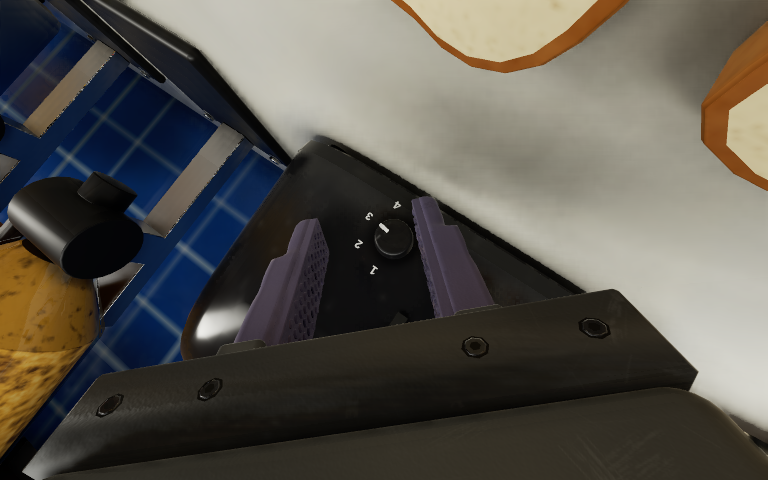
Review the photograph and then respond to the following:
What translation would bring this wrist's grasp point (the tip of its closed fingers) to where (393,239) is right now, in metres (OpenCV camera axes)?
(0.013, 0.006, 0.038)

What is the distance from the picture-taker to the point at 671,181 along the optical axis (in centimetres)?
8.3

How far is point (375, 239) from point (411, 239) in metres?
0.021

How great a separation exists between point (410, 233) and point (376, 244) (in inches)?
0.83

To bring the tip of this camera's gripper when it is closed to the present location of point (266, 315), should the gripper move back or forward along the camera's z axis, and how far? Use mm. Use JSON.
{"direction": "back", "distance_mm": 57}

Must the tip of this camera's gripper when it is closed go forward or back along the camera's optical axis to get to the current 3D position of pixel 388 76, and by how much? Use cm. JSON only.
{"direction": "back", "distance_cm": 3.3}

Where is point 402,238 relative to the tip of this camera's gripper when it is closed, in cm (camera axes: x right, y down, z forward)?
(1.8, 0.5, 3.7)

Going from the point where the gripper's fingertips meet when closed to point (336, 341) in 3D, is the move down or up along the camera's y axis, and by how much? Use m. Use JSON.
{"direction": "down", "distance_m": 0.027}

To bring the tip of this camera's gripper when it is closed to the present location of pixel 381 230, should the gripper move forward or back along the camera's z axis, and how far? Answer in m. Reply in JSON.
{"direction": "forward", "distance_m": 0.040}

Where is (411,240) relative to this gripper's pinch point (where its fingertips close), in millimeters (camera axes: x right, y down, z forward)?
(23, 7, 38)

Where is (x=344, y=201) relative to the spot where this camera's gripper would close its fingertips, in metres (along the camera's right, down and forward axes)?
(-0.018, -0.019, 0.058)

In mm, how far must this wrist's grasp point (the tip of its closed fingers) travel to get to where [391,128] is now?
49

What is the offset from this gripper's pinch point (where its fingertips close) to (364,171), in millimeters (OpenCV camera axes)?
(-6, -39, 61)

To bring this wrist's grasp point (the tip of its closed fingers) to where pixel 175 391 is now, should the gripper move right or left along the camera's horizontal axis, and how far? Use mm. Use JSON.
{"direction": "left", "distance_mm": 33}

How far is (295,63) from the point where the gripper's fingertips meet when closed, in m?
0.089

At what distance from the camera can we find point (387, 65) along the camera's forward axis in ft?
0.375

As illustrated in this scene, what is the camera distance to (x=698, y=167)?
0.245ft

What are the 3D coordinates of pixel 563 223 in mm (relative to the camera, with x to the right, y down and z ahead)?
(75, -7, 136)

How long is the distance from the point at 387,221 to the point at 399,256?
0.022 m

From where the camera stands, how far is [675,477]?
0.037 m
